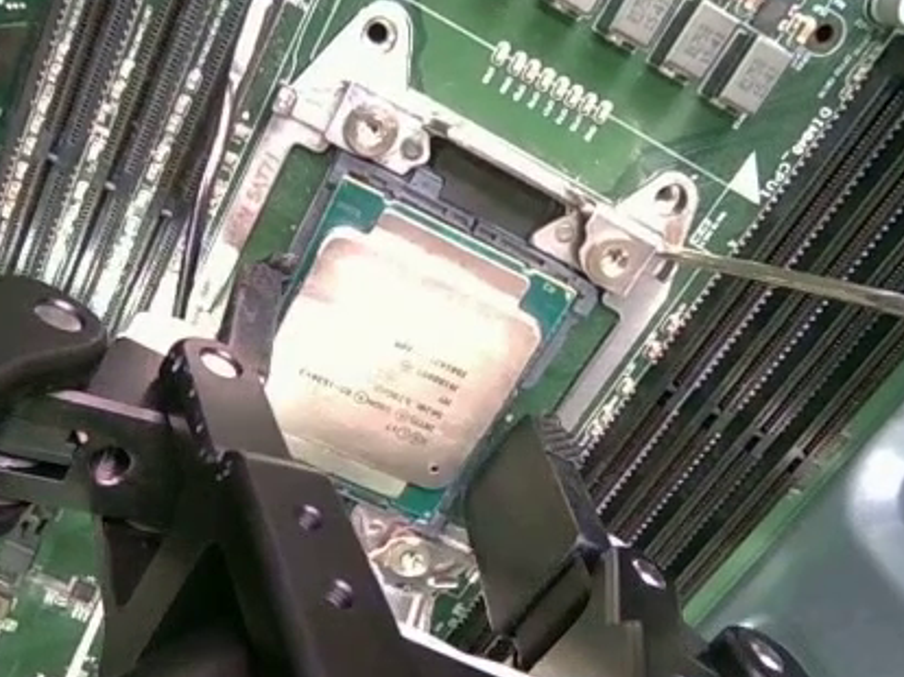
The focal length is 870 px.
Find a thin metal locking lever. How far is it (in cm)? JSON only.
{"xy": [859, 293], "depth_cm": 10.5}
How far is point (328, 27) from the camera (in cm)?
13.5
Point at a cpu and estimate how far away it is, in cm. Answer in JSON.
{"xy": [389, 348], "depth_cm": 15.2}
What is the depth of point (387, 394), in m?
0.156
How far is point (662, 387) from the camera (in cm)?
15.7
